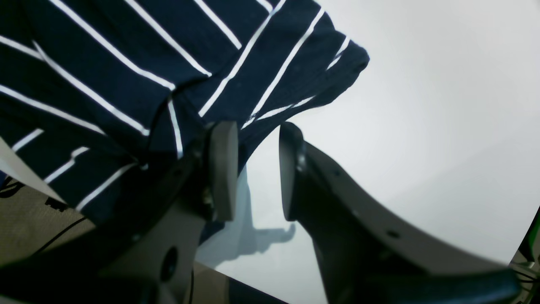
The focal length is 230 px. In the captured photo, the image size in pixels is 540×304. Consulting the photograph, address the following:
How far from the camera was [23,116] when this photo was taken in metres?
0.134

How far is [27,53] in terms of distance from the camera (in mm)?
127

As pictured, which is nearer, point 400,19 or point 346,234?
point 346,234

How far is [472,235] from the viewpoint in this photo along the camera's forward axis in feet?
0.865

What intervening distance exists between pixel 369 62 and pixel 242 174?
0.433 feet

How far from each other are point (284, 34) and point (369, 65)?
0.075m

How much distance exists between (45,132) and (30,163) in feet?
0.073

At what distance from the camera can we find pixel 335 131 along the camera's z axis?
18.8 cm

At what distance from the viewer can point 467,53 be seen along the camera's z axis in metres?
0.202

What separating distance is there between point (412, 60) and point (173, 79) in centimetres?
18.6

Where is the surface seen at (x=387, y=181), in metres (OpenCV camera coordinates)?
(0.108, 0.027, 0.213)

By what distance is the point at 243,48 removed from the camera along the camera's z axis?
6.02 inches

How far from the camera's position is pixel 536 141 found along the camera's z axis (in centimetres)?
25.4

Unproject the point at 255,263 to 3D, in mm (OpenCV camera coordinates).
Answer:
(-13, 96, 200)

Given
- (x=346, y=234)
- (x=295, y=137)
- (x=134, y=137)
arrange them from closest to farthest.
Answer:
(x=346, y=234) < (x=295, y=137) < (x=134, y=137)

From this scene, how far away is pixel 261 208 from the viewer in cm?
18.8

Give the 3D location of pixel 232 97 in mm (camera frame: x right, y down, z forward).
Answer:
(-26, -37, 158)

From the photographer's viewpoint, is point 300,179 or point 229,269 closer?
point 300,179

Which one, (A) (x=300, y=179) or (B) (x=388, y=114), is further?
(B) (x=388, y=114)

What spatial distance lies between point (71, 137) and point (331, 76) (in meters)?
0.176

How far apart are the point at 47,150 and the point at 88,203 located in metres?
0.041

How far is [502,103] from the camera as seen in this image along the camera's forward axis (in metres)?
0.227

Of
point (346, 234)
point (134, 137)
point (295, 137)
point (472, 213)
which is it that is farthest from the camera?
point (472, 213)
